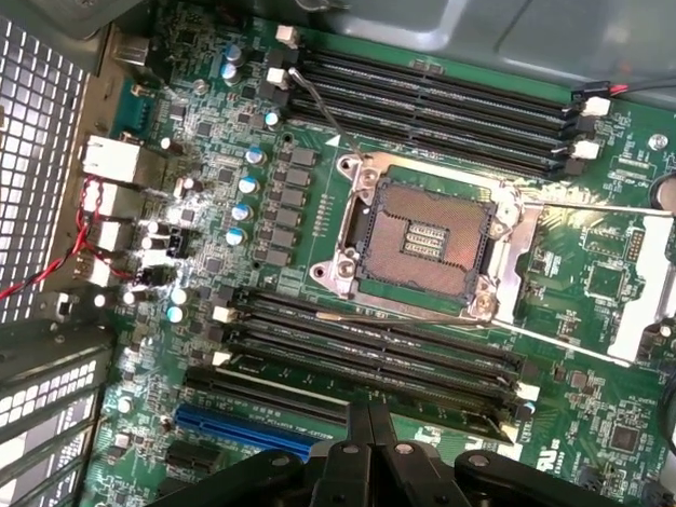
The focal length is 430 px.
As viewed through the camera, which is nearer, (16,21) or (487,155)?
(16,21)

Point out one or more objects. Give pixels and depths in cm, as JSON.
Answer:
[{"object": "CPU socket", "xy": [423, 237], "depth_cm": 21.3}]

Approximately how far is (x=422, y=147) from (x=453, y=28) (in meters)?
0.054

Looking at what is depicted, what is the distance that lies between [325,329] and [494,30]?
0.157 metres

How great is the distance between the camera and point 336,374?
0.695ft

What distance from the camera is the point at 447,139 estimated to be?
0.212 metres

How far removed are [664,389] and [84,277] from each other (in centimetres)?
29.1

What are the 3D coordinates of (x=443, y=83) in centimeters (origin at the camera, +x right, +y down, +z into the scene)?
(5.2, -8.4, 21.0)

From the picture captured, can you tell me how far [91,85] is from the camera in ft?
0.614

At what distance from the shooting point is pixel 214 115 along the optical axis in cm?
21.9

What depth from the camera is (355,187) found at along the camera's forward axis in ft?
0.690

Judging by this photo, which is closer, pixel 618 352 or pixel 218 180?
pixel 618 352

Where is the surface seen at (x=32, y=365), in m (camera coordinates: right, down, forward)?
(-0.123, 0.045, 0.168)

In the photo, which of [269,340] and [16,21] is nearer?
[16,21]

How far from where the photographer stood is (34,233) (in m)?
0.175

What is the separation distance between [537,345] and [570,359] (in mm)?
18

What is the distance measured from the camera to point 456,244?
21.1 centimetres

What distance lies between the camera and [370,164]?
213 mm
